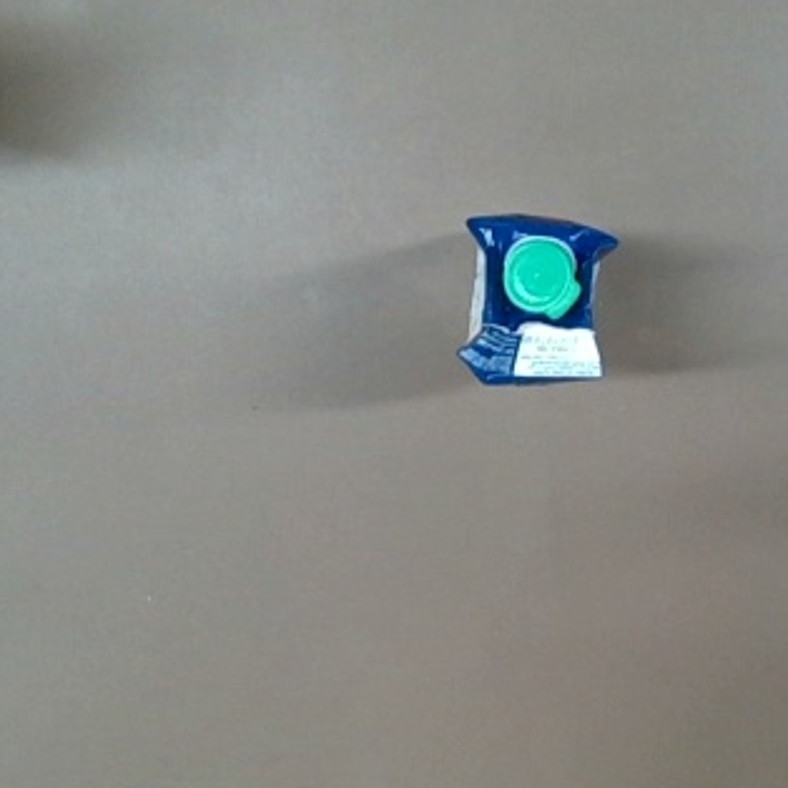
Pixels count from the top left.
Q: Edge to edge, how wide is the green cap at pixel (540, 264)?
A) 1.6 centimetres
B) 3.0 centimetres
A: B
